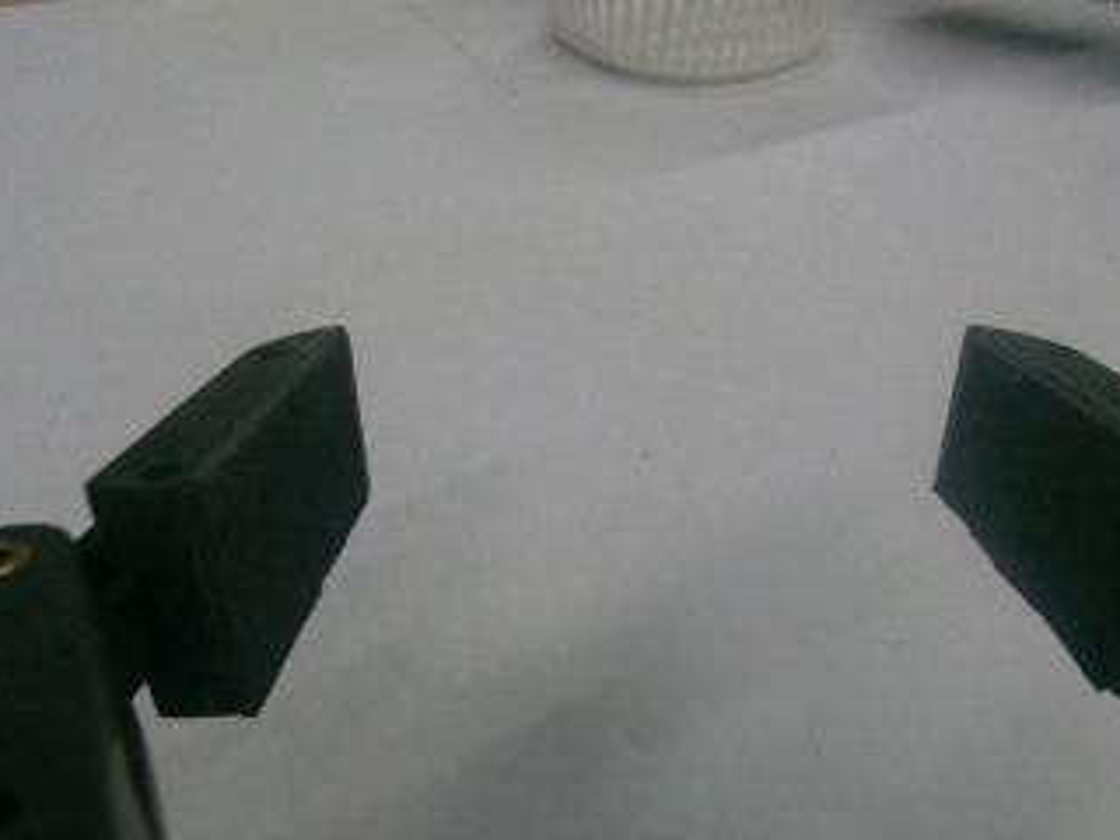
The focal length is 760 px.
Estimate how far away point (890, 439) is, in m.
0.179
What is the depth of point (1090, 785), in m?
0.127
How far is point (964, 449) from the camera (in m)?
0.099
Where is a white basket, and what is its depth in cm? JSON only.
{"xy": [673, 40], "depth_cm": 28.4}
